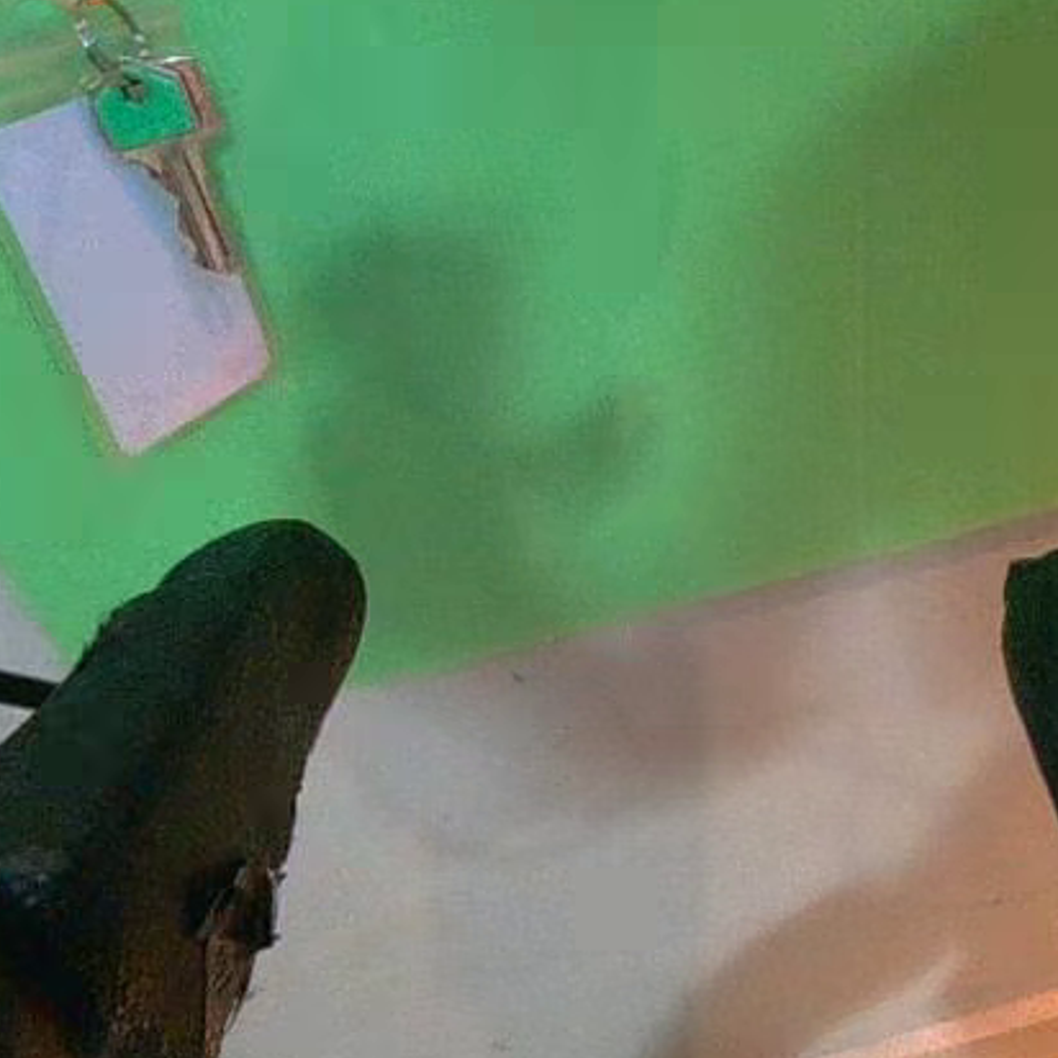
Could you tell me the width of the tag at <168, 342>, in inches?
Approx. 1.3 in.
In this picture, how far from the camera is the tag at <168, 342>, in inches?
Approx. 9.9 in.
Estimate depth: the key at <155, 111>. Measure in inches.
Approx. 9.0 in.
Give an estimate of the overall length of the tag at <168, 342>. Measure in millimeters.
Approx. 77 mm.
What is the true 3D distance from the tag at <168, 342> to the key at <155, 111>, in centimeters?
Approx. 5.3 cm.
